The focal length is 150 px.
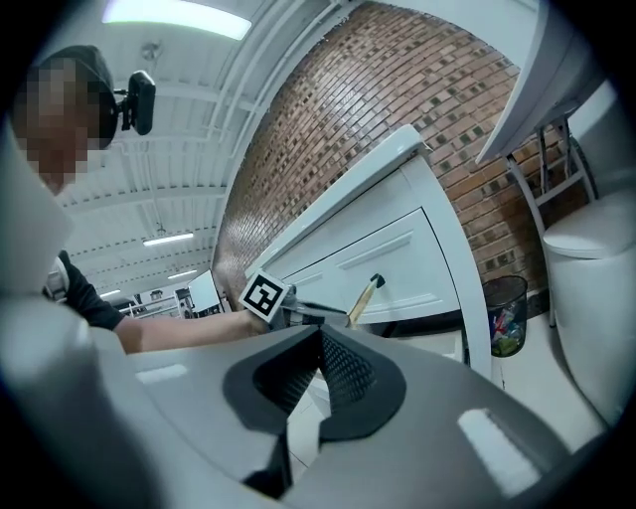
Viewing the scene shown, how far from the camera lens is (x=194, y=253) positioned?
139.00 inches

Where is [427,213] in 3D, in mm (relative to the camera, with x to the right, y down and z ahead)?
(205, -75, 245)

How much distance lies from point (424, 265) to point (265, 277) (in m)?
0.30

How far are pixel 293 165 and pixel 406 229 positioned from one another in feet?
3.79

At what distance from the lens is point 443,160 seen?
1.634 feet

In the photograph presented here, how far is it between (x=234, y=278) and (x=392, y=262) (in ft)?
11.57

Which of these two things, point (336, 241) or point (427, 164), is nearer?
point (427, 164)

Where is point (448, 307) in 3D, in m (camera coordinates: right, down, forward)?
(0.264, 0.113, 0.242)

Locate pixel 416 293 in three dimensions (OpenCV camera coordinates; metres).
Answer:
(0.211, 0.089, 0.287)

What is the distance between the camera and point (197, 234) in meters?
3.16

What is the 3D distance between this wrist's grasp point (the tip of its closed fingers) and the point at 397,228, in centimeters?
27.2

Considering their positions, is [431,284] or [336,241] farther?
[336,241]

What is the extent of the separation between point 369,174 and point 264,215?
1507 mm

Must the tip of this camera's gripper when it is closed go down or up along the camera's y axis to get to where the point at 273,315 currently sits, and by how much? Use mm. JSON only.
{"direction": "down", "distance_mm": 47}

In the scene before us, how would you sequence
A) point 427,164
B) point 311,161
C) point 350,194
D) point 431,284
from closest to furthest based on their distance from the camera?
1. point 427,164
2. point 431,284
3. point 350,194
4. point 311,161

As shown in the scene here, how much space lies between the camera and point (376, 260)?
0.34 m

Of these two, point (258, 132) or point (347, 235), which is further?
point (258, 132)

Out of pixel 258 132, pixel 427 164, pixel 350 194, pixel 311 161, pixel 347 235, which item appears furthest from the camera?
pixel 258 132

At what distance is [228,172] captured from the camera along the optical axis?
2222 millimetres

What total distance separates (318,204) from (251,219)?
173.2 centimetres

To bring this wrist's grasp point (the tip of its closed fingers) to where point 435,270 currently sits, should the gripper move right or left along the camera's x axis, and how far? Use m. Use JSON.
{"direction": "right", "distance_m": 0.236}

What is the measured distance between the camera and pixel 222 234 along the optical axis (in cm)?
320.5

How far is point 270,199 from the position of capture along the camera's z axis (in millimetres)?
1448

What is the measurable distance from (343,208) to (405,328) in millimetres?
510

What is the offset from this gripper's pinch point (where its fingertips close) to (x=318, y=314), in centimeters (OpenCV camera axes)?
(0.5, 5.5, 14.3)

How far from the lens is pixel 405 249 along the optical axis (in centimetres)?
28.9

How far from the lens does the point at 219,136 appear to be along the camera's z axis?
154.4 cm
